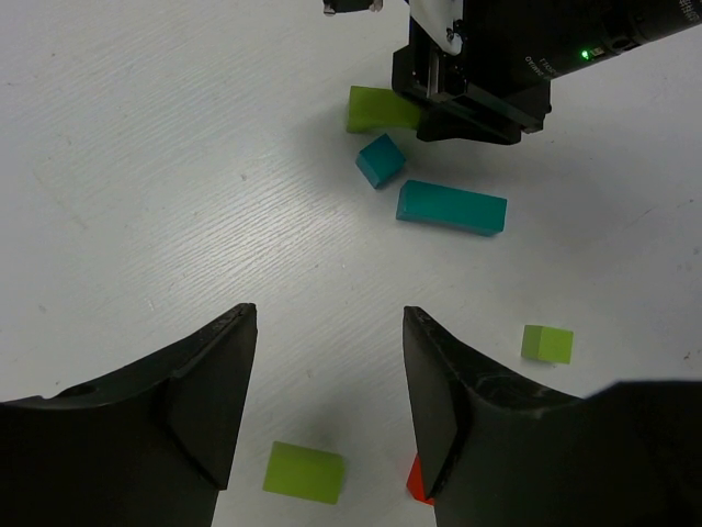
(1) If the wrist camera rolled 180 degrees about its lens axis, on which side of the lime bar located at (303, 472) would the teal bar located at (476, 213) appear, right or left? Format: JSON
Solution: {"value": "left"}
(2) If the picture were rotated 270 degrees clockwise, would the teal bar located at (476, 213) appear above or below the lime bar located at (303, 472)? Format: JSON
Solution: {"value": "above"}
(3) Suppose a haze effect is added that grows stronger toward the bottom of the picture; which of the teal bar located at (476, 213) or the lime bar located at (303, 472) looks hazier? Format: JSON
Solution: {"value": "the lime bar"}
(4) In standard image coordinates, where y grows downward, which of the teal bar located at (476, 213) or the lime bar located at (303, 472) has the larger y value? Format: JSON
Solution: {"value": "the lime bar"}
